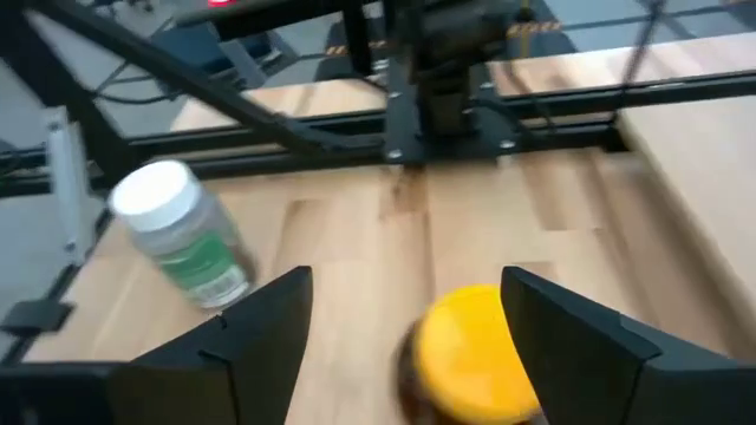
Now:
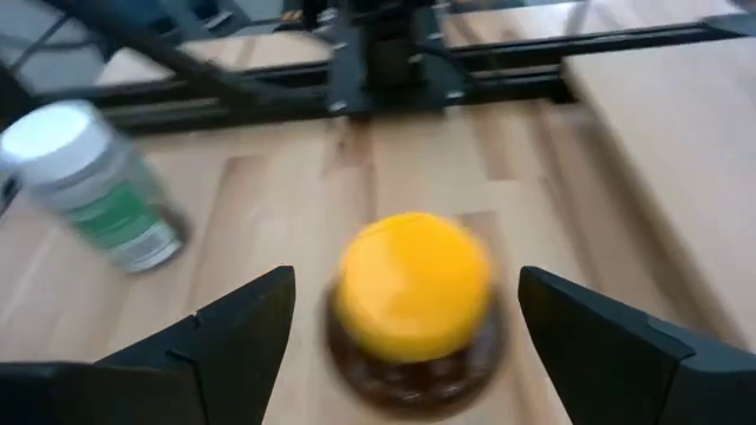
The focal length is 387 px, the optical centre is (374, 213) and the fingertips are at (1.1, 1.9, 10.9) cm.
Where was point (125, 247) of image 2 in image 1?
[204, 287]
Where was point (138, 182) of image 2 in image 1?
[220, 230]
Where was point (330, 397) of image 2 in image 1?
out of view
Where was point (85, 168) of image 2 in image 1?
[180, 219]
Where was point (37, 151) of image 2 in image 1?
[142, 206]
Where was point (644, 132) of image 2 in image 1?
[705, 187]
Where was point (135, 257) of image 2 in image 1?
[210, 296]
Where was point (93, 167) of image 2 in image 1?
[186, 218]
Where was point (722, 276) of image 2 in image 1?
out of view
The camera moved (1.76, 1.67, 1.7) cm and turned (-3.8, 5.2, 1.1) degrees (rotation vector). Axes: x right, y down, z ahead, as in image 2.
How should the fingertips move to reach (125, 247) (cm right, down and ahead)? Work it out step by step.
Same point in image 1: (204, 287)
Lens distortion: small
Corrected for the turn = (204, 287) rotated by (3.8, -5.2, -1.1) degrees = (164, 267)
Parallax in x = 164 − 125 = 39 px
Pixels from centre = 164 − 374 = -210 px
Depth = (focal length × move right − pixels from centre × move ahead) ÷ parallax = (387 × 1.76 − (-210) × 1.7) ÷ 39 = (681.12 − (-357)) ÷ 39 = 1038.12 ÷ 39 = 26.6 cm
Right of the camera ≈ -17.3 cm
Down from the camera ≈ 2.4 cm
Offset = (right, down, depth) − fingertips = (-17.3, 2.4, 26.6) − (1.1, 1.9, 10.9) = (-18.4, 0.5, 15.7) cm
Is that point where the fingertips would close? no
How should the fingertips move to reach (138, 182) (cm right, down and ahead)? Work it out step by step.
Same point in image 1: (220, 230)
Lens distortion: small
Corrected for the turn = (220, 230) rotated by (3.8, -5.2, -1.1) degrees = (178, 208)
Parallax in x = 178 − 138 = 40 px
Pixels from centre = 178 − 374 = -196 px
Depth = (focal length × move right − pixels from centre × move ahead) ÷ parallax = (387 × 1.76 − (-196) × 1.7) ÷ 40 = (681.12 − (-333.2)) ÷ 40 = 1014.32 ÷ 40 = 25.4 cm
Right of the camera ≈ -15.6 cm
Down from the camera ≈ -2.1 cm
Offset = (right, down, depth) − fingertips = (-15.6, -2.1, 25.4) − (1.1, 1.9, 10.9) = (-16.7, -4.0, 14.5) cm
Is that point where the fingertips would close? no
